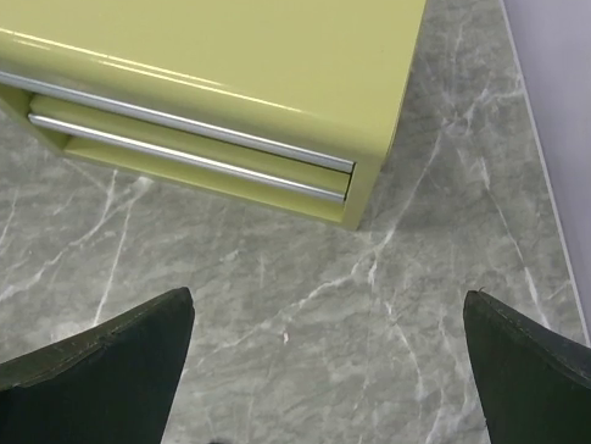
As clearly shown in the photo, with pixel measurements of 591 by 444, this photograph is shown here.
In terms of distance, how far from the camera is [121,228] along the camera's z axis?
0.43 meters

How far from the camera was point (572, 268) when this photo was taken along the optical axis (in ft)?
1.35

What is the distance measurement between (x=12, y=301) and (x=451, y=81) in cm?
43.8

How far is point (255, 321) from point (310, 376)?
6.4cm

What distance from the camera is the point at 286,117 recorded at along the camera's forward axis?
10.20 inches

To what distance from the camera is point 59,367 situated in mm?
89

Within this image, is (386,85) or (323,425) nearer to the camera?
(386,85)

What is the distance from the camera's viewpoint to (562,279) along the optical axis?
407 millimetres

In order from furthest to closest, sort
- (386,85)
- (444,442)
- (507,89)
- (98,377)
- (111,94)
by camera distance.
(507,89) → (444,442) → (111,94) → (386,85) → (98,377)

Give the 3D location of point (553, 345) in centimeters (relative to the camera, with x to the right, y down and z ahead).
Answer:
(5.3, 2.5, 9.2)

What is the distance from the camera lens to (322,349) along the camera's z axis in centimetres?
39.5

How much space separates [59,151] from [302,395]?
29.3cm

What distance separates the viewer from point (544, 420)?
8.5 cm

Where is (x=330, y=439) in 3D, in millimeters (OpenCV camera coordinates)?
(28, 175, 375)

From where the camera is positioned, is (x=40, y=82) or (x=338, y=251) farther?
(x=338, y=251)

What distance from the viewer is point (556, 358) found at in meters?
0.09

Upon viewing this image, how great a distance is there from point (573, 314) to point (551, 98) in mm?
220

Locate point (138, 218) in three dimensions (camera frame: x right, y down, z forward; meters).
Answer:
(-0.135, -0.002, 0.429)

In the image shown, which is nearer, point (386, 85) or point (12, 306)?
point (386, 85)

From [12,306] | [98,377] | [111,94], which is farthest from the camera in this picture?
[12,306]

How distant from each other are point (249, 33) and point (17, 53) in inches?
4.78

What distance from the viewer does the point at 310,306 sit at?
40.5 cm

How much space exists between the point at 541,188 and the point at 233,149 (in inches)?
11.27
